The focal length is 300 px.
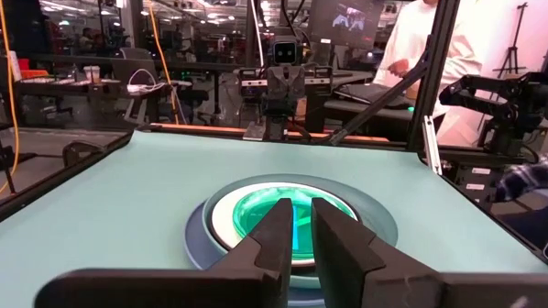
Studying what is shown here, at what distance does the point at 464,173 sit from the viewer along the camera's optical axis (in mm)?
768

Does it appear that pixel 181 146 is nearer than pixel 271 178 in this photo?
No

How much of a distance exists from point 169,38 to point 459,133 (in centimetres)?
318.3

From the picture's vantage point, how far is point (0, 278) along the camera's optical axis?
11.95 inches

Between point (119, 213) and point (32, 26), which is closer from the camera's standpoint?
point (119, 213)

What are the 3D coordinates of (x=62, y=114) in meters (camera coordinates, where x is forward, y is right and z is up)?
(3.197, -2.309, 0.434)

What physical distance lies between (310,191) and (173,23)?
330.6 cm

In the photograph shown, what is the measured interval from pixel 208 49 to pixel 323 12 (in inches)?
99.36

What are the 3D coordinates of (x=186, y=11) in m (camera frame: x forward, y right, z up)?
(3.171, -0.940, 1.525)

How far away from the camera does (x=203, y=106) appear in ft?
11.03

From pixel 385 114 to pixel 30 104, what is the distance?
12.064ft

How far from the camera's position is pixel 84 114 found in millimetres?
3162

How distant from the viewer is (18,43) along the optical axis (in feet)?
9.26

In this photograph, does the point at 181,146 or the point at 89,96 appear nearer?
the point at 181,146

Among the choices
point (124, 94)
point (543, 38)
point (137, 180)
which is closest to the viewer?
point (137, 180)

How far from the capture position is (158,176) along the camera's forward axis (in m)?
0.56

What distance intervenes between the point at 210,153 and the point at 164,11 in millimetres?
3063

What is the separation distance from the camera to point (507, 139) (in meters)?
0.74

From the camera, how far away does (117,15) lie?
9.943 feet

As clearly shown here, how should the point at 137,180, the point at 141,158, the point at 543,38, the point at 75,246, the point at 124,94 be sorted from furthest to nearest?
the point at 543,38 → the point at 124,94 → the point at 141,158 → the point at 137,180 → the point at 75,246

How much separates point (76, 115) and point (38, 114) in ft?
1.33

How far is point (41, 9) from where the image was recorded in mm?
2905

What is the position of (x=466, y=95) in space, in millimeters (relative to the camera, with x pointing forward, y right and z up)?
(765, 497, 150)
